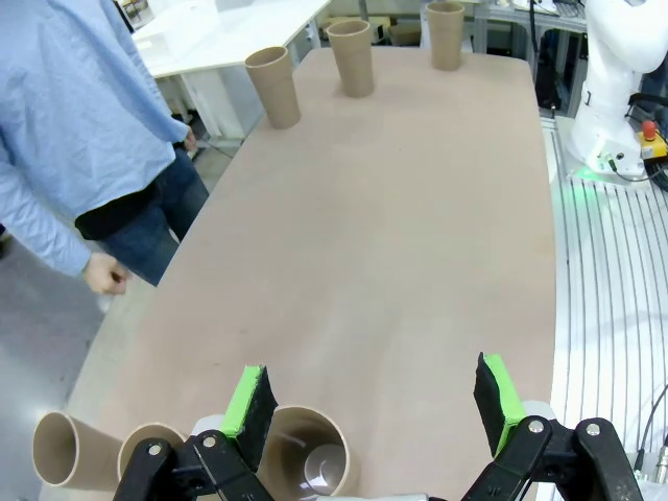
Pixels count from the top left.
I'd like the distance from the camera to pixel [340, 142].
70.0 cm
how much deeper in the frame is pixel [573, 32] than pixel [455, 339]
101.5 cm
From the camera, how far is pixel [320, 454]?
38.2 cm
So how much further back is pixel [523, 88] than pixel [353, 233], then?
16.2 cm
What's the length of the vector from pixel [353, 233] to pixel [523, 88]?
55.7 cm
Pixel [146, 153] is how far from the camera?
64.8 cm
